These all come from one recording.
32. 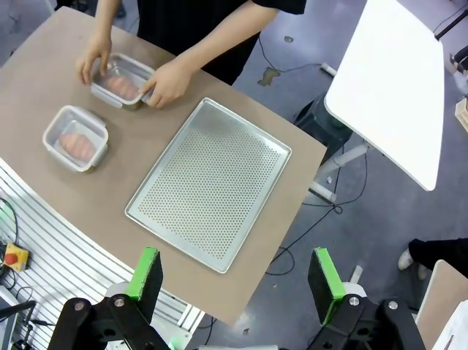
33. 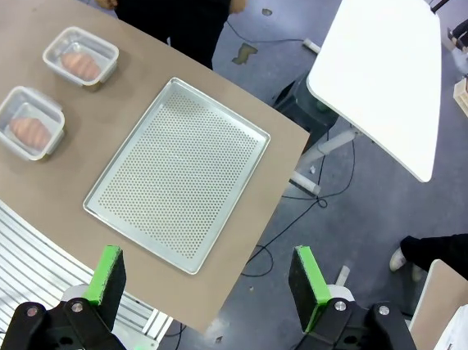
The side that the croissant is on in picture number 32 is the left.
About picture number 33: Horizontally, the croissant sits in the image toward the left.
